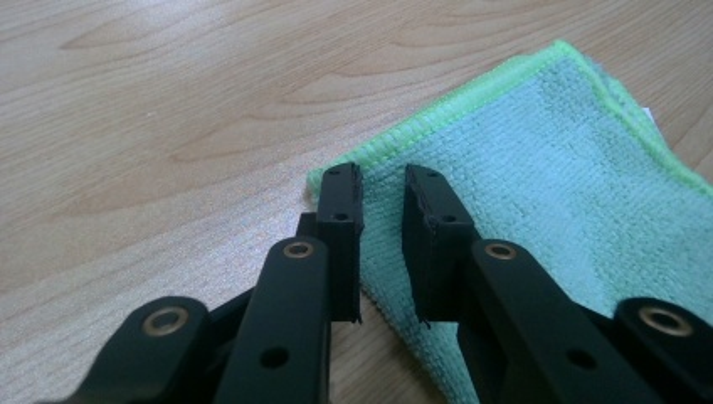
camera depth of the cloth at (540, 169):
4.7 in
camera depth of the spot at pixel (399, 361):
4.0 in
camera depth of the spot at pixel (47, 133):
4.3 in
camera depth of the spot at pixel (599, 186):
4.8 in
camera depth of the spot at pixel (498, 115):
4.8 in
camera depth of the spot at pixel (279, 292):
2.4 in
